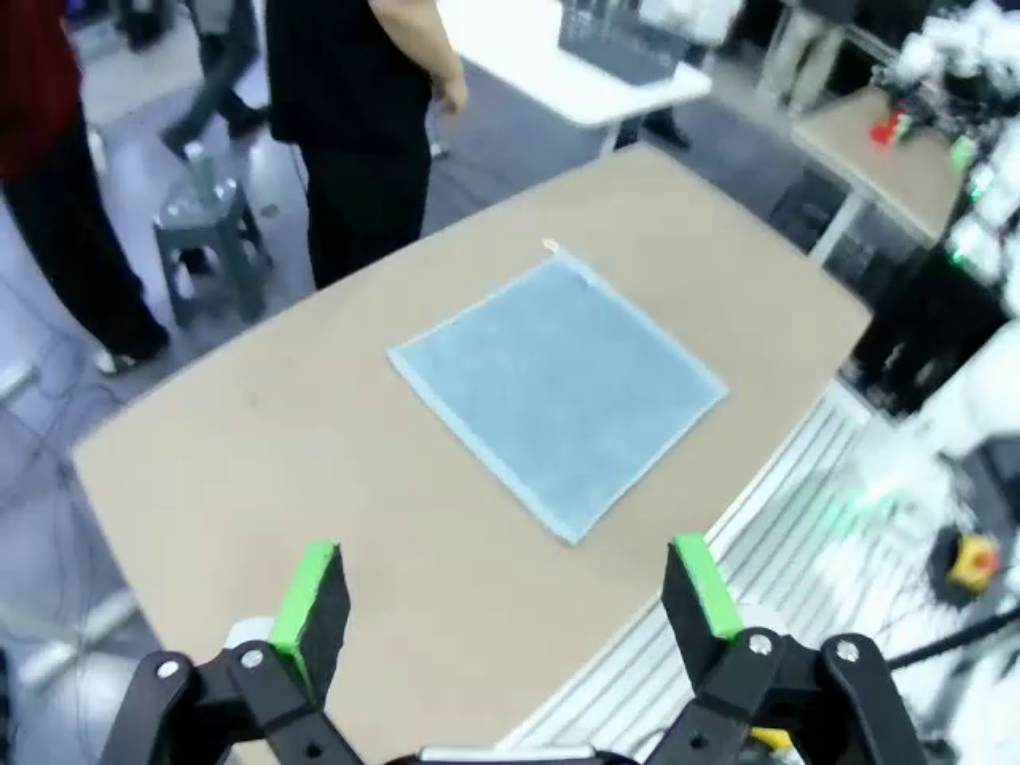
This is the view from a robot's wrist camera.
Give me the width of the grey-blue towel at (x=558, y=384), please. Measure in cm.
Roughly 32.0 centimeters.
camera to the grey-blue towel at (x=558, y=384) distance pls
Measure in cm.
It's roughly 75.2 centimeters from the lens.
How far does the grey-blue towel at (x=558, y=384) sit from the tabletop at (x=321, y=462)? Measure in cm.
The distance is about 31.6 centimeters.
